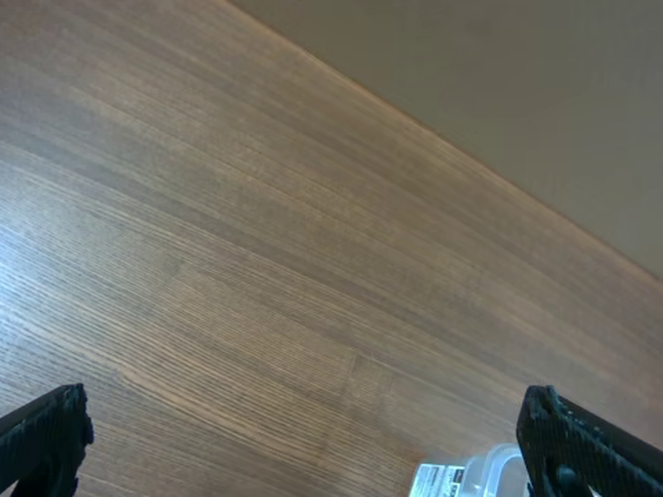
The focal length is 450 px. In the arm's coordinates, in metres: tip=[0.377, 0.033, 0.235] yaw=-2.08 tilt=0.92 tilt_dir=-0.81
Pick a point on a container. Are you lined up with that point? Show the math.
Container: at (488, 475)
Spot straight below the gripper: (173, 432)
Error right in the picture ≈ 0.182 m
Error up in the picture ≈ -0.025 m
Picture right, in the arm's axes = (cos(yaw), sin(yaw)) = (cos(-2.08), sin(-2.08)) = (-0.487, -0.873)
Picture up, in the arm's axes = (-sin(yaw), cos(yaw)) = (0.873, -0.487)
Move = error right * picture right + error up * picture up = 0.182 * (-0.487, -0.873) + (-0.025) * (0.873, -0.487) = (-0.110, -0.147) m
Target = tip + move = (0.377, 0.033) + (-0.110, -0.147) = (0.267, -0.114) m
Distance to move = sqrt((-0.110)^2 + (-0.147)^2) = 0.184 m
Lined up (within 0.02 m)? 0.184 >= 0.02, so no
